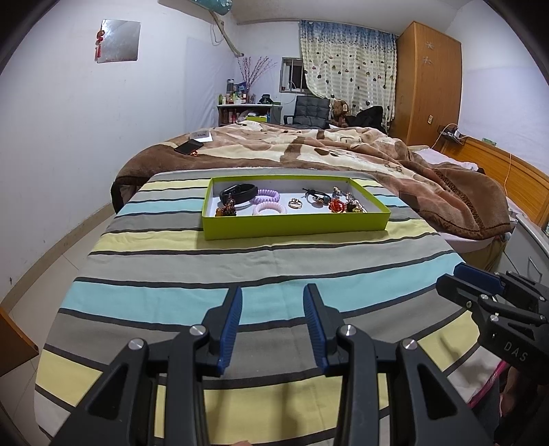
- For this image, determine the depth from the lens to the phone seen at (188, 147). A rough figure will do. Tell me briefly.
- Close to 0.87 m.
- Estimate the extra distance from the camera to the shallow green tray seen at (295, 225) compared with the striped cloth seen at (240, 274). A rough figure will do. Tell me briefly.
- Approximately 0.05 m.
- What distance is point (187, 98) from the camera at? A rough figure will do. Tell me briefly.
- That's 1.70 m.
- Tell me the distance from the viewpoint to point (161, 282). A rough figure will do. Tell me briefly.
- The camera is 0.20 m from point (161, 282).
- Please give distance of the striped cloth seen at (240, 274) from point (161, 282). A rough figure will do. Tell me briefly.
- They're about 0.09 m apart.
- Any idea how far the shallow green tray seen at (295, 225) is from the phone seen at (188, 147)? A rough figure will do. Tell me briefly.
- My estimate is 0.83 m.
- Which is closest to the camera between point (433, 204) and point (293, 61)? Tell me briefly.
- It's point (433, 204).
